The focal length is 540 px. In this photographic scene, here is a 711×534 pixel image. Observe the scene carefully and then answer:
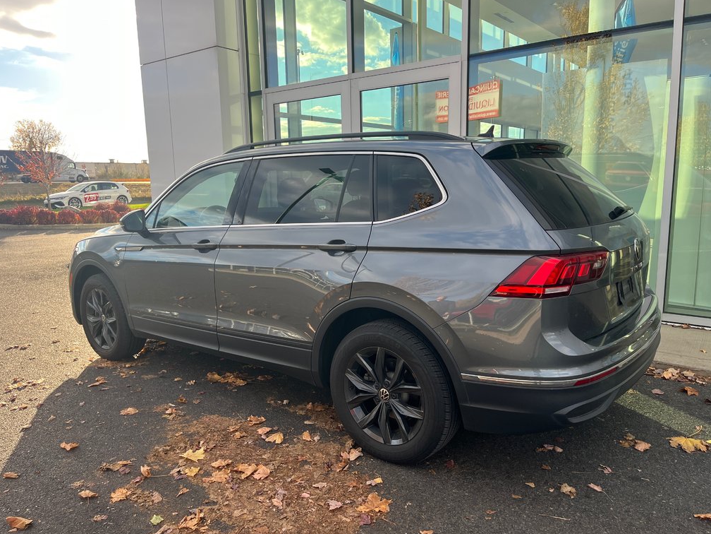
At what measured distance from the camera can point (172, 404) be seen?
4.09 meters

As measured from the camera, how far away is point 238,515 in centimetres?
274

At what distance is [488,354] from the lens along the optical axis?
8.75 feet

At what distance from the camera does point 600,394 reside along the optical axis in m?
2.67

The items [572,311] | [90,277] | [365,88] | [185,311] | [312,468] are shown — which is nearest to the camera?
[572,311]

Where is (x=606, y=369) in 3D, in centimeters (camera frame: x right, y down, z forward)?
(124, 50, 268)

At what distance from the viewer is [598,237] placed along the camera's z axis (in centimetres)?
275

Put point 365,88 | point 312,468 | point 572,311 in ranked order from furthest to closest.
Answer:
1. point 365,88
2. point 312,468
3. point 572,311

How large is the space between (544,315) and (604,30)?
5.16 metres

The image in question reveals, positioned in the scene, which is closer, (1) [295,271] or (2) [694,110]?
(1) [295,271]

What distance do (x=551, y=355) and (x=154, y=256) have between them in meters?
3.16

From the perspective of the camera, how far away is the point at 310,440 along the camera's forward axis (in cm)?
347

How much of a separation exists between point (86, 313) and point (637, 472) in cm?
472

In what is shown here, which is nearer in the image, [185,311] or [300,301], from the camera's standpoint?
[300,301]

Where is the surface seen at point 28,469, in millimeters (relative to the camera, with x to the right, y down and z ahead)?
(-1929, 1192, 3216)

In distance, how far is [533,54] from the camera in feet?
22.0

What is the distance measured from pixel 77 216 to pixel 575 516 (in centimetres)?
2225

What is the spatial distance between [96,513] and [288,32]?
27.7 ft

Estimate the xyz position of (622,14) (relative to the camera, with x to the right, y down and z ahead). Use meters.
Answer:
(3.00, -2.83, 6.12)

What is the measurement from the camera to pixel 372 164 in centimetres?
330

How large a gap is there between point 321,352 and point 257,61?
307 inches

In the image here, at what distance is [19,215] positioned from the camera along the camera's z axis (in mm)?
20238

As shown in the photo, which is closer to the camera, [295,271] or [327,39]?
[295,271]
